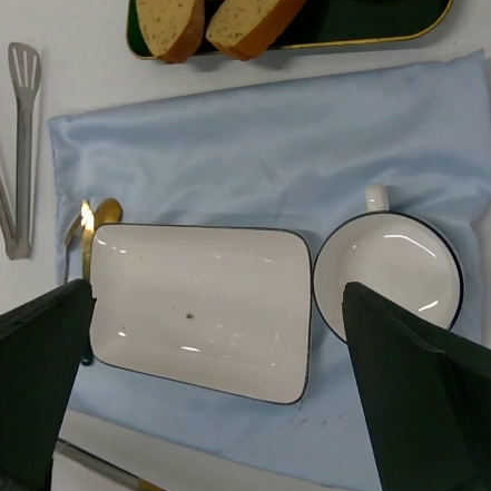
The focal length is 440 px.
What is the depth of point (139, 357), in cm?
46.1
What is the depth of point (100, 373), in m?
0.511
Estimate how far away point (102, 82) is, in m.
0.506
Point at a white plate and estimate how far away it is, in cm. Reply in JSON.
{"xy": [204, 305], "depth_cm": 43.4}
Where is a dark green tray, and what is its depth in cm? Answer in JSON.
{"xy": [402, 7], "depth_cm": 35.0}
